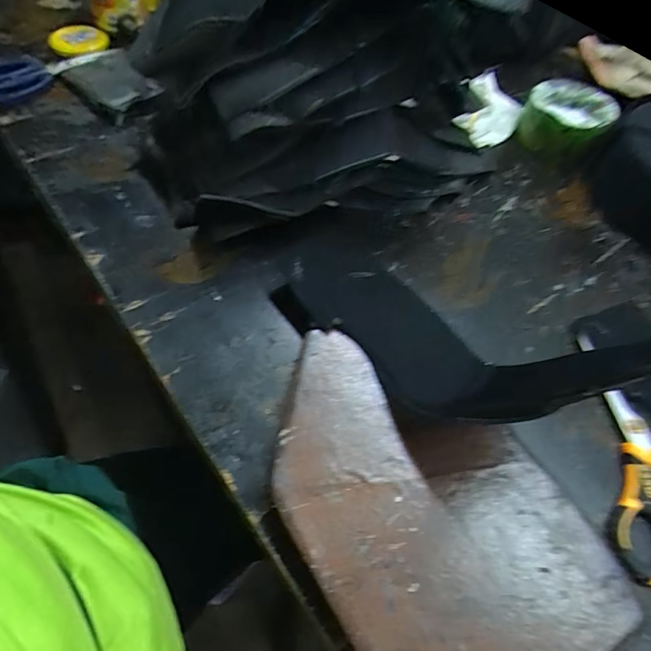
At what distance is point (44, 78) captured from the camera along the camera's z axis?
1.857 ft

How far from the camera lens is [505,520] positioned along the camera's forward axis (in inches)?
11.11

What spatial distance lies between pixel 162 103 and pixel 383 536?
0.463m

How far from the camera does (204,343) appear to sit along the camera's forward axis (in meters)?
0.362

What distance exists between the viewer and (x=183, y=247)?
420 mm

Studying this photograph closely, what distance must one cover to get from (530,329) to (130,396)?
1.073m

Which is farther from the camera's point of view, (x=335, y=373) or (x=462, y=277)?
(x=462, y=277)

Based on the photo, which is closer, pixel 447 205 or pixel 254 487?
pixel 254 487

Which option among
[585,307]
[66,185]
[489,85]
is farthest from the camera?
[489,85]

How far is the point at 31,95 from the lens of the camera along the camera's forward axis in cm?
54.6

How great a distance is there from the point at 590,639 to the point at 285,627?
0.753m

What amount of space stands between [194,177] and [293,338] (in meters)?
0.212

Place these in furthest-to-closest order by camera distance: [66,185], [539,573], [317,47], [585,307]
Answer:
1. [66,185]
2. [585,307]
3. [317,47]
4. [539,573]

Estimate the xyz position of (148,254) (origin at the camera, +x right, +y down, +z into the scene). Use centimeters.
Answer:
(-17.0, -6.8, 41.2)

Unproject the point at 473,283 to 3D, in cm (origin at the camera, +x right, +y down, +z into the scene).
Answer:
(14.4, -4.1, 41.8)

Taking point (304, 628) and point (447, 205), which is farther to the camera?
point (304, 628)

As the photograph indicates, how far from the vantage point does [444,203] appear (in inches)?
18.50

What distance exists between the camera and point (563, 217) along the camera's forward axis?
46.7cm

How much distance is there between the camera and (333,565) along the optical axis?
260 mm

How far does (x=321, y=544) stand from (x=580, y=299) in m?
0.331

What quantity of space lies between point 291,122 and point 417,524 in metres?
0.329

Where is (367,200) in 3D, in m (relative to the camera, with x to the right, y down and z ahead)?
(0.043, -0.129, 0.442)

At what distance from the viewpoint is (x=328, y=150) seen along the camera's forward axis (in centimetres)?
39.1
